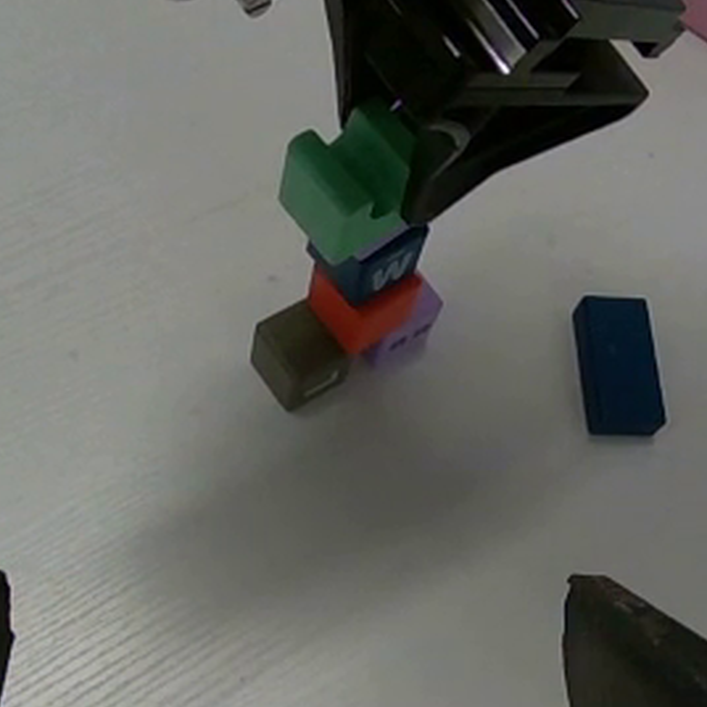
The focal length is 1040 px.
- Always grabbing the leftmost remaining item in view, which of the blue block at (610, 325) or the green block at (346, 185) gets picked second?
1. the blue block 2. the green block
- 1.
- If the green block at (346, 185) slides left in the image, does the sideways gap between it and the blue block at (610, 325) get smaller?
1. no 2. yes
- 1.
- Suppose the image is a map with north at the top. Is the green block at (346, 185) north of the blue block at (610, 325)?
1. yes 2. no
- 1.
